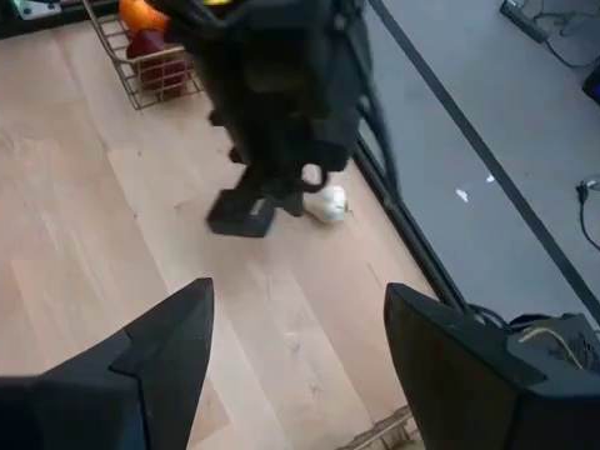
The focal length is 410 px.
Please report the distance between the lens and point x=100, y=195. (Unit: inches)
It's about 18.3 in away.
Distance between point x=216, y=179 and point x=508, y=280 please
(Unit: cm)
I get 144.8 cm.
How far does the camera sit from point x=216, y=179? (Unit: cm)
It's roughly 51.3 cm from the lens.
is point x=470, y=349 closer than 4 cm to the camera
no
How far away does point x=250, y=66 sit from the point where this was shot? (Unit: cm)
Its depth is about 27.1 cm.
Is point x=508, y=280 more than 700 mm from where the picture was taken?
yes
